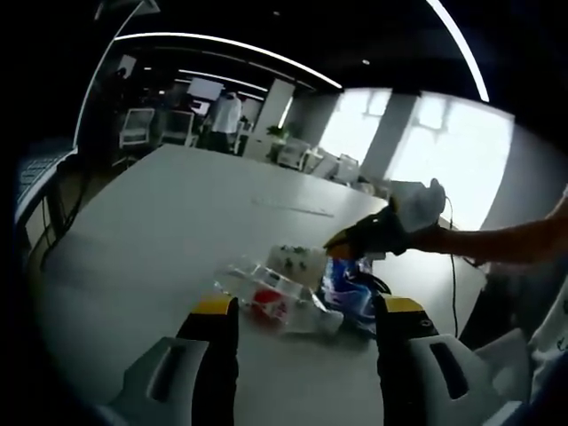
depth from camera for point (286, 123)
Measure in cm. 565.5cm, roughly.
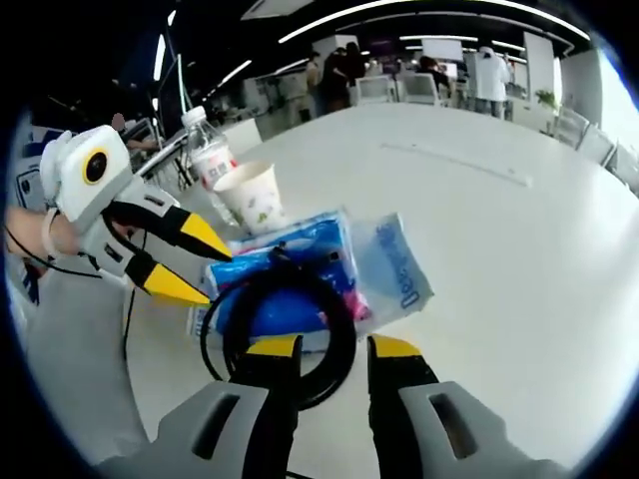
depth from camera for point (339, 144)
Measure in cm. 44.4cm, roughly.
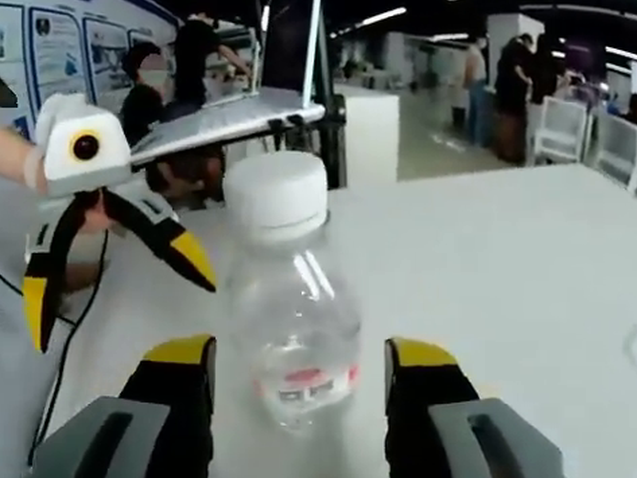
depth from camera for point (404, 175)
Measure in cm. 233.8cm, roughly.
